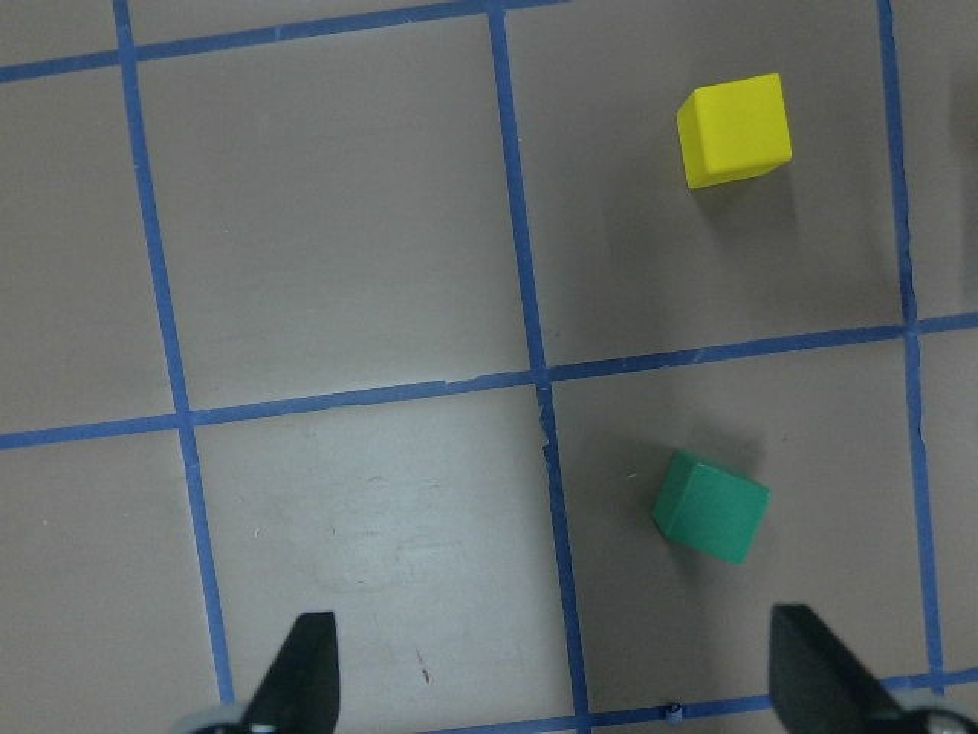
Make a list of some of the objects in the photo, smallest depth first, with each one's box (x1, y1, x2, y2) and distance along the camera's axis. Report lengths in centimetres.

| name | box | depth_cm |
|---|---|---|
| yellow cube | [677, 73, 792, 190] | 40.3 |
| green cube | [653, 450, 770, 564] | 41.9 |

